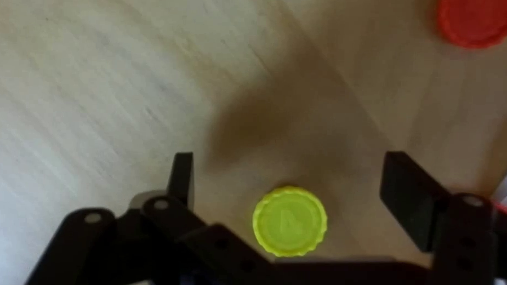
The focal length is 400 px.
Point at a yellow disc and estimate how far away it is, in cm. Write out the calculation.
Pixel: (290, 222)
Opposite edges: (251, 221), (327, 221)
Size in pixels = 327 - 251 = 76 px
Real size ≈ 3.3 cm
Distance = focal length * real size / size in pixels = 400 * 3.3 / 76 = 17.4 cm
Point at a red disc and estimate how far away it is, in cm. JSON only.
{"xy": [482, 6], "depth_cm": 15.6}
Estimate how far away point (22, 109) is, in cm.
16.7
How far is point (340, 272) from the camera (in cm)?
9.3
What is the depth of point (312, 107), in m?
0.17
